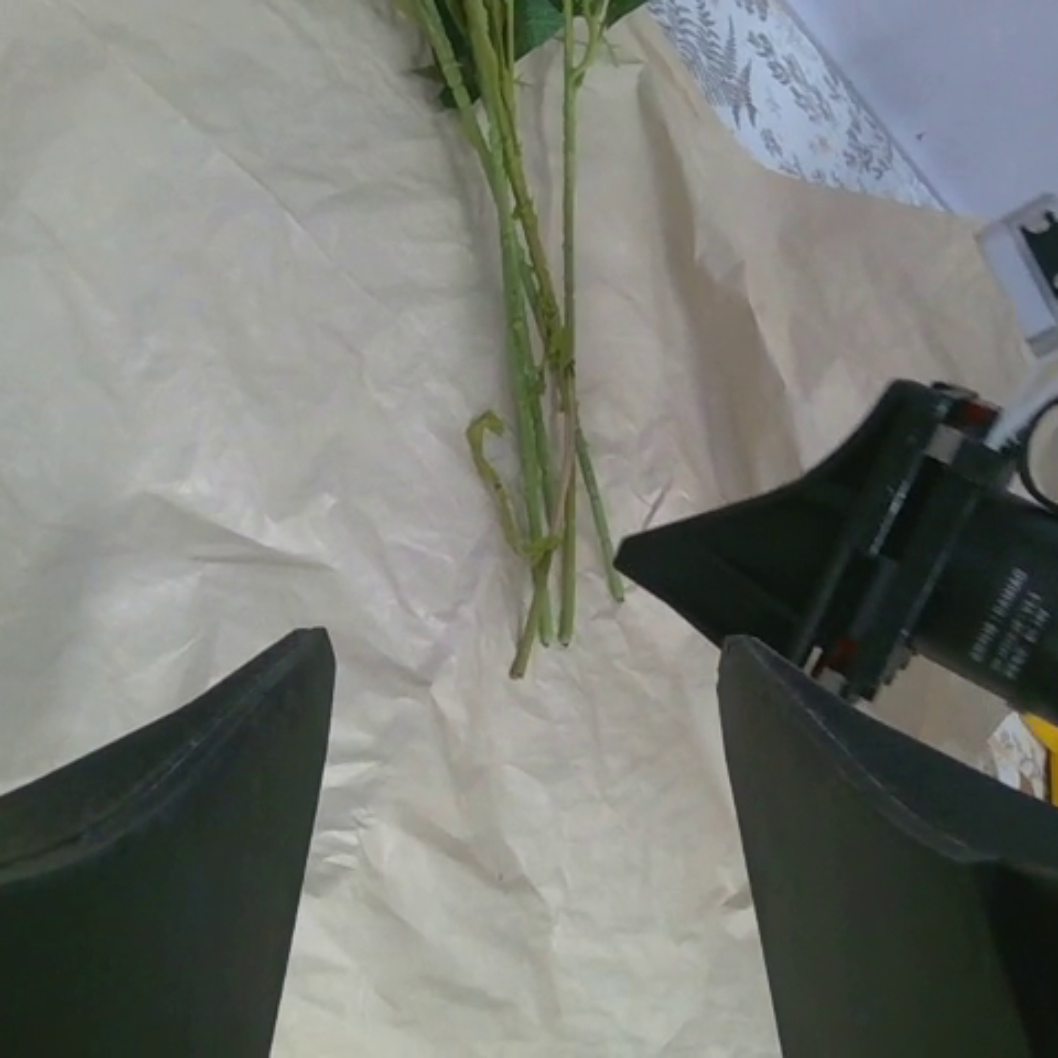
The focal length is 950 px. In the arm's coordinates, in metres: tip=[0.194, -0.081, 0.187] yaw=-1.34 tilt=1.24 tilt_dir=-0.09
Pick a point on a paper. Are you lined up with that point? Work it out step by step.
Paper: pixel (56, 358)
Spot straight below the gripper: (139, 710)
Gap right in the picture ≈ -0.034 m
Gap up in the picture ≈ 0.101 m
Picture right, in the arm's axes = (cos(yaw), sin(yaw)) = (cos(-1.34), sin(-1.34)) = (0.229, -0.973)
Picture up, in the arm's axes = (-sin(yaw), cos(yaw)) = (0.973, 0.229)
Move = gap right × picture right + gap up × picture up = -0.034 × (0.229, -0.973) + 0.101 × (0.973, 0.229) = (0.090, 0.056) m
New position = tip + move = (0.194, -0.081) + (0.090, 0.056) = (0.284, -0.025) m
Length of the move = √(0.090² + 0.056²) = 0.106 m
Lined up (within 0.02 m)? 0.106 ≥ 0.02, so no
